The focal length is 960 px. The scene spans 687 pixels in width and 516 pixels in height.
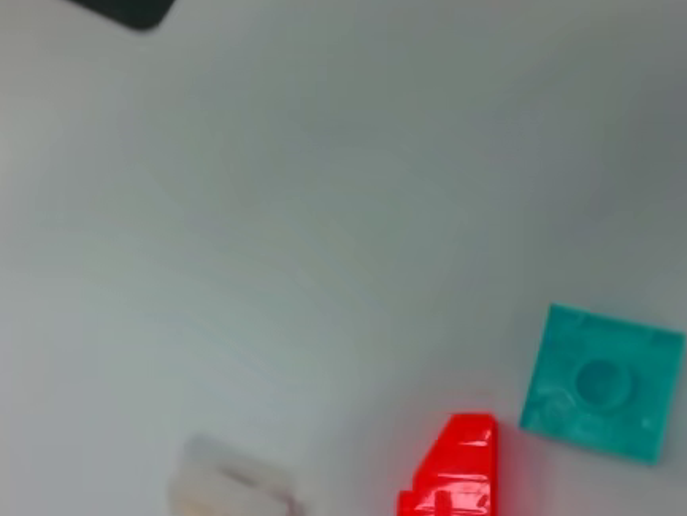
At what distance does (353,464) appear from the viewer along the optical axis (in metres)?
0.247

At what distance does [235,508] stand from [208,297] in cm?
6.0

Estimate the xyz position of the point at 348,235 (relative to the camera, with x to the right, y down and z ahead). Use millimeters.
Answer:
(1, -6, 263)

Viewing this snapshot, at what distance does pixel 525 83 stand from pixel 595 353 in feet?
0.250

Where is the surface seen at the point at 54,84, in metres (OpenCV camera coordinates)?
(-0.089, -0.053, 0.297)

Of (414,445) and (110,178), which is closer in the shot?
(414,445)

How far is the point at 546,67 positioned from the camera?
264 mm

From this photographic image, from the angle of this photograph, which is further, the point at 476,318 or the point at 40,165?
the point at 40,165

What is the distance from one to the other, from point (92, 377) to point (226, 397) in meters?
0.041

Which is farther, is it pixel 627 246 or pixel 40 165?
pixel 40 165

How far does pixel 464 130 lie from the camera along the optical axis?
264mm

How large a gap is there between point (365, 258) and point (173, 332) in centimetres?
5.8

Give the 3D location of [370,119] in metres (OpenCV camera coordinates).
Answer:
(0.007, -0.039, 0.271)

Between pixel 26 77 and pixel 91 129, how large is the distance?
0.030 meters

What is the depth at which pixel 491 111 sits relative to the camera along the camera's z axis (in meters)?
0.264

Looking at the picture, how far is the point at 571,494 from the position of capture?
234mm

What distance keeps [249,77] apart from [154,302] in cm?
7.2

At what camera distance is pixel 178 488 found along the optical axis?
0.245 m

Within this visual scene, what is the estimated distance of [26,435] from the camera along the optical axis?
26.8cm

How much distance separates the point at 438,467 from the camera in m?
0.230

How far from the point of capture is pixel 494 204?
0.257m
